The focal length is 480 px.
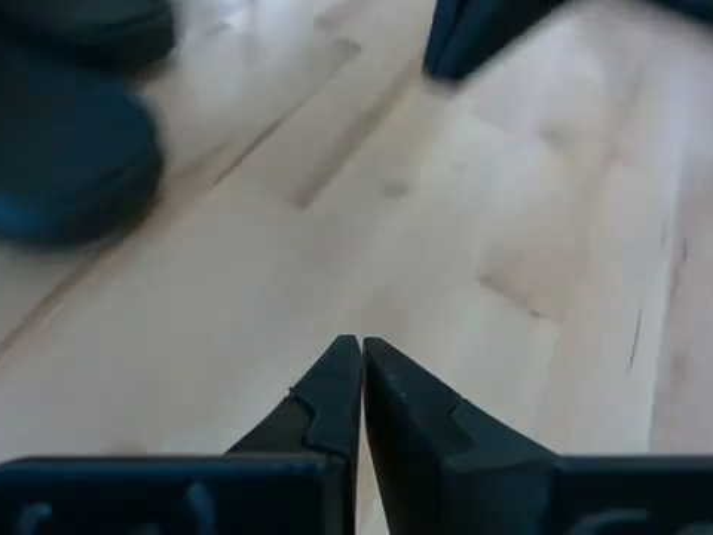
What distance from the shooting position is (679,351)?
23.8cm

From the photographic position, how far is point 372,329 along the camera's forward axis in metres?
0.205

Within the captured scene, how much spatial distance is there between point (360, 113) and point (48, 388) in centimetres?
21.7

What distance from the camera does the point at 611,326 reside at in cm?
23.7

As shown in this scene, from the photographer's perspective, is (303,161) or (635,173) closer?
(303,161)

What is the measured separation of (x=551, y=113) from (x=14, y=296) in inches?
12.96

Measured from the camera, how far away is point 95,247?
0.196 m

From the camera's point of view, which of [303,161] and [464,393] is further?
[303,161]

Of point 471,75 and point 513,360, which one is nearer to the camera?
point 471,75

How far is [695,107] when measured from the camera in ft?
1.255

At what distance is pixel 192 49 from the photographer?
288 mm

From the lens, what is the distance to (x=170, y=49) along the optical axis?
0.867ft

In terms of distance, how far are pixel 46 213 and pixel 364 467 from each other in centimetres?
15.0

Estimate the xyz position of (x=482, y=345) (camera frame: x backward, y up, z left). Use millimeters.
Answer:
(-214, -34, -54)

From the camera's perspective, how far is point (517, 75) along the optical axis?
0.355m

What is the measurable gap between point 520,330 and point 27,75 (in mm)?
250

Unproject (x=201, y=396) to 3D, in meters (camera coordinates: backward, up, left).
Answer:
(-0.172, -0.047, 0.057)
